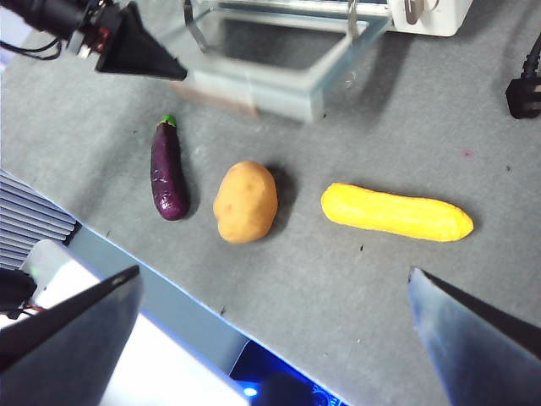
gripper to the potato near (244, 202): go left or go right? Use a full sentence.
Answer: With respect to the fingers, the potato near (244, 202) is located on the left.
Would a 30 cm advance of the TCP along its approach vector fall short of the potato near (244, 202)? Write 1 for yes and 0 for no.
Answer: 0
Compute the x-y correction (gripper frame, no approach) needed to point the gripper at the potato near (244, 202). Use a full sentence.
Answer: Move the gripper 3.2 cm to the left and 6.5 cm down.
